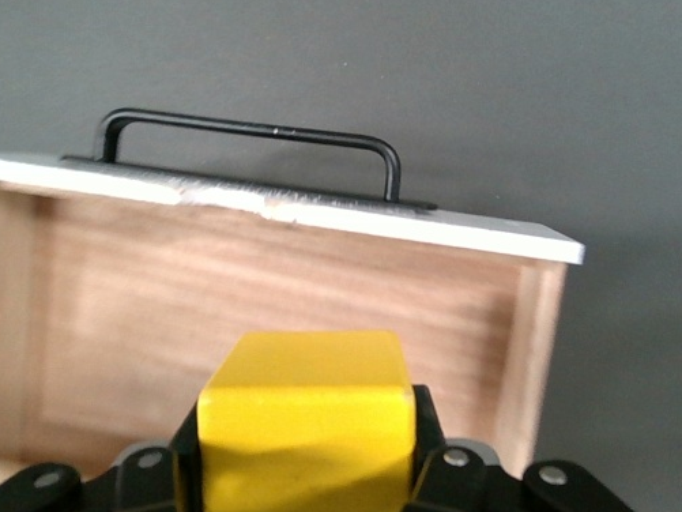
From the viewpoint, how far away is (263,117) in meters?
0.408

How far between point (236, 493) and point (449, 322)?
0.200m

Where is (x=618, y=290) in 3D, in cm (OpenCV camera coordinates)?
(20.9, 2.6, 39.7)

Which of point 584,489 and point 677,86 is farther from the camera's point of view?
point 677,86

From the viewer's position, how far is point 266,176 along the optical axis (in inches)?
16.40

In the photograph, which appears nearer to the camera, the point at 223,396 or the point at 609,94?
the point at 223,396

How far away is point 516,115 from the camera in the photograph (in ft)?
1.253

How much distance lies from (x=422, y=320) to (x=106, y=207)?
20.1 cm

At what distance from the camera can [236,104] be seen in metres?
0.408

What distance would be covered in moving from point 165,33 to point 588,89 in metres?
0.322

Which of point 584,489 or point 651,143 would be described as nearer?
point 584,489

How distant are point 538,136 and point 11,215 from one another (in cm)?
35.1

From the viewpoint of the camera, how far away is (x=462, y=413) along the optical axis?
31.1 centimetres

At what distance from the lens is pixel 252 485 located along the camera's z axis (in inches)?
4.81

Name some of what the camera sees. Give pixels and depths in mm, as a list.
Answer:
- small yellow block (305, 444): 121 mm

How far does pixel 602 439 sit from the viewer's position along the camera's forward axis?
42.3cm

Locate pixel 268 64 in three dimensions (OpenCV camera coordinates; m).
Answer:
(-0.056, -0.147, 0.399)

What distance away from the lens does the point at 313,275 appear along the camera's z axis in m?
0.308
